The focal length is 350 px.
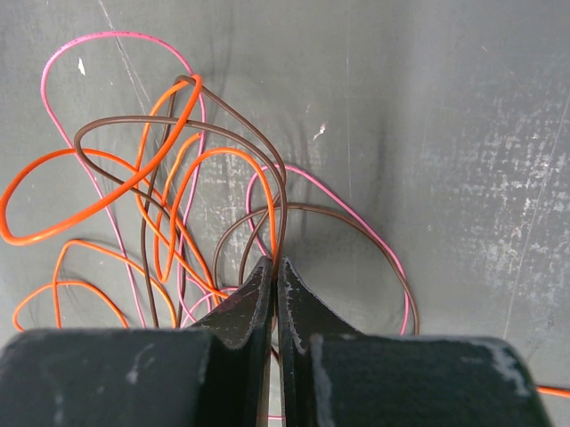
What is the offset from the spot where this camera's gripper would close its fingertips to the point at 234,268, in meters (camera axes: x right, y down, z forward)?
(-0.020, 0.004, 0.013)

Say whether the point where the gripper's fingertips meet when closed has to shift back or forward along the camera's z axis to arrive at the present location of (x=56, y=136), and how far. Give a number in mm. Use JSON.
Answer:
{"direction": "forward", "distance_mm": 25}

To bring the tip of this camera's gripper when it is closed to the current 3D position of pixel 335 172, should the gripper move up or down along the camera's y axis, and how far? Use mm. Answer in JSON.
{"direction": "up", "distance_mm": 37}

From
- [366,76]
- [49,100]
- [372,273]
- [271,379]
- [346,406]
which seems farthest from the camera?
[49,100]

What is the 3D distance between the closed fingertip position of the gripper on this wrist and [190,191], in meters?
0.050

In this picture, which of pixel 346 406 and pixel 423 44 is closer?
pixel 346 406

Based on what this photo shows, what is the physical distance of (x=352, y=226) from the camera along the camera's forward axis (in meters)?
0.135

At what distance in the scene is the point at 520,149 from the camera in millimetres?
108

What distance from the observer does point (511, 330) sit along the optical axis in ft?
0.418

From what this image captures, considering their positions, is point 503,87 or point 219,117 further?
point 219,117

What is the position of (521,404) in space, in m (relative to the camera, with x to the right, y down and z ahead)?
(0.021, 0.016, 0.030)

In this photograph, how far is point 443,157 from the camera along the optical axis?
0.116m

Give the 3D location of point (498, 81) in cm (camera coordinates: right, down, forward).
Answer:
(6.5, -4.1, 10.4)

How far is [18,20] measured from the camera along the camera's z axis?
0.519 feet

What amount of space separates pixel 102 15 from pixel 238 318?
0.139 m

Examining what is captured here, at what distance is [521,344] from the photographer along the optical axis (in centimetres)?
12.8

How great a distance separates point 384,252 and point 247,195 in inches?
2.36

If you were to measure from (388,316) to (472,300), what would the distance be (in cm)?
3.2

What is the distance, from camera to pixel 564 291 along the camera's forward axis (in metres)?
0.117

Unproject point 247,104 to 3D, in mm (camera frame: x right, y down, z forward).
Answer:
(-14, -43, 134)

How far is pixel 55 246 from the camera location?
20.2 cm

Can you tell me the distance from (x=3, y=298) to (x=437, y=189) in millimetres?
286

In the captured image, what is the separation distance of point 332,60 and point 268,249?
7.9 cm

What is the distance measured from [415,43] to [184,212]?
0.376 ft

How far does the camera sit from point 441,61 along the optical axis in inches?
4.24

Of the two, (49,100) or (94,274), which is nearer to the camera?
(49,100)

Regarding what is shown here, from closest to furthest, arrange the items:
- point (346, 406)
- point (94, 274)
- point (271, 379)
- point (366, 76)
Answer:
point (346, 406), point (271, 379), point (366, 76), point (94, 274)
